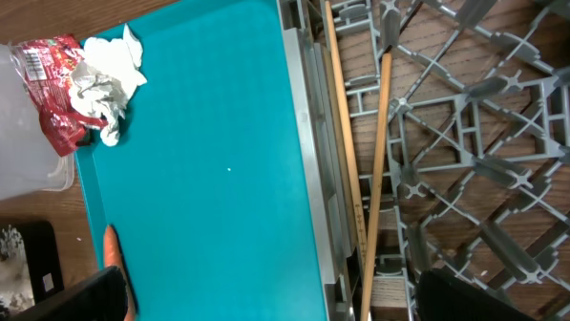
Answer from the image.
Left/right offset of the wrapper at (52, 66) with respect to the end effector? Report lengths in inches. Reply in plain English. My estimate is 10.0 in to the left.
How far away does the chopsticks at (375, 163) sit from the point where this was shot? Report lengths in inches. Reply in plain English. Estimated at 9.4 in.
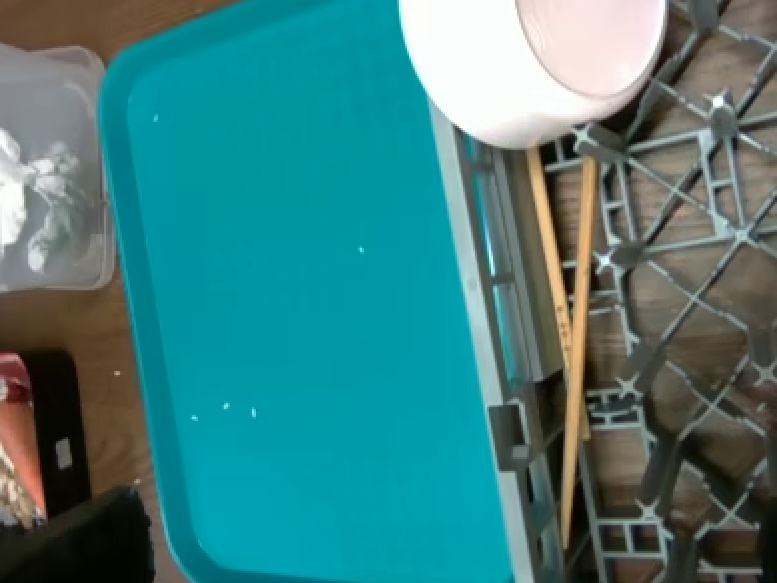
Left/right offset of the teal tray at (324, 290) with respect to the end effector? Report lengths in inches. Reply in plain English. My estimate is 3.5 in to the left.
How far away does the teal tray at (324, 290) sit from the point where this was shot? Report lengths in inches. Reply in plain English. Estimated at 17.0 in.
